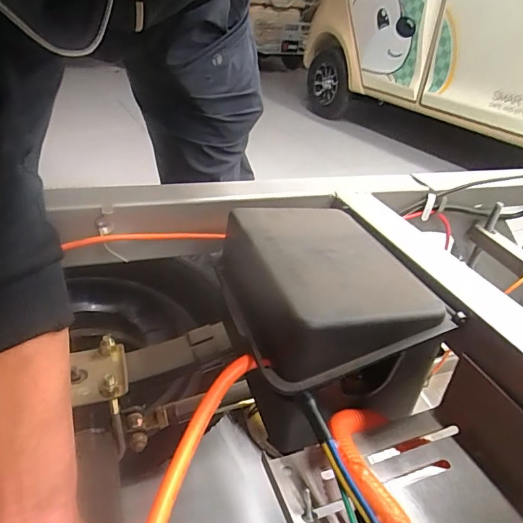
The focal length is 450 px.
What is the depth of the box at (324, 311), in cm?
34.6
